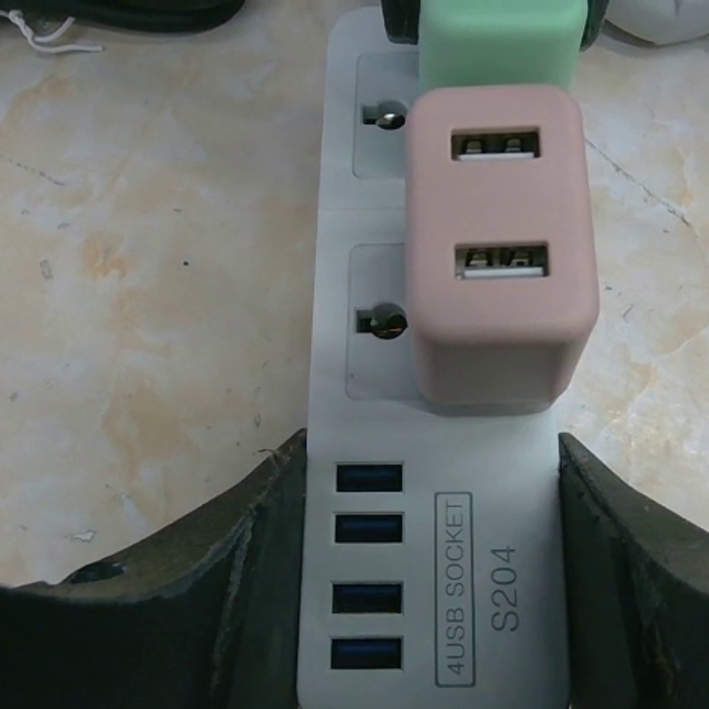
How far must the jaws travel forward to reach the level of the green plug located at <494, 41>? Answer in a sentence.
Moving straight along its axis, the tool tip reaches the level of the green plug located at <494, 41> after 2.0 centimetres.
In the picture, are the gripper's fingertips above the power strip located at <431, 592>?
Yes.
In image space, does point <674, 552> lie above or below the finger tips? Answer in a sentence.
Point <674, 552> appears below the finger tips in the shot.
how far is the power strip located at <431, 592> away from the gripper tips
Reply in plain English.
Distance from the fingertips to the power strip located at <431, 592>: 3.9 centimetres.
